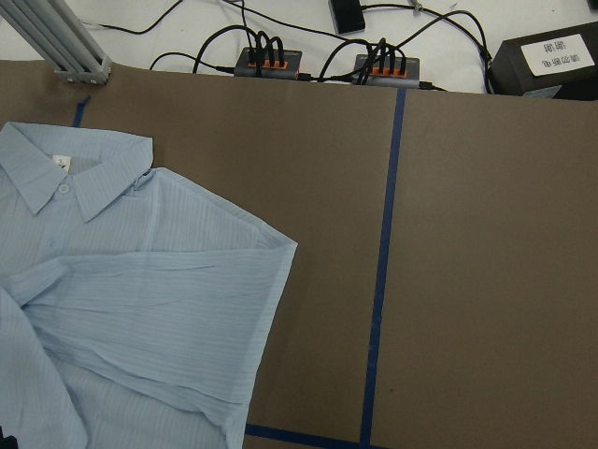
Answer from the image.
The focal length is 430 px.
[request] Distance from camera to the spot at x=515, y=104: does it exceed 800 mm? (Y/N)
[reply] N
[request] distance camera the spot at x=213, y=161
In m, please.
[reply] about 0.517 m
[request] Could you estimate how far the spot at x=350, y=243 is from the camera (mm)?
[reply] about 473 mm
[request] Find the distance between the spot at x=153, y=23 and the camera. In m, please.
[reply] about 0.715 m
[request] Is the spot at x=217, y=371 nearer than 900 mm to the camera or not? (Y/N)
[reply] Y
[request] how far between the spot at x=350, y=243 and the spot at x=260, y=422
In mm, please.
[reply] about 204 mm
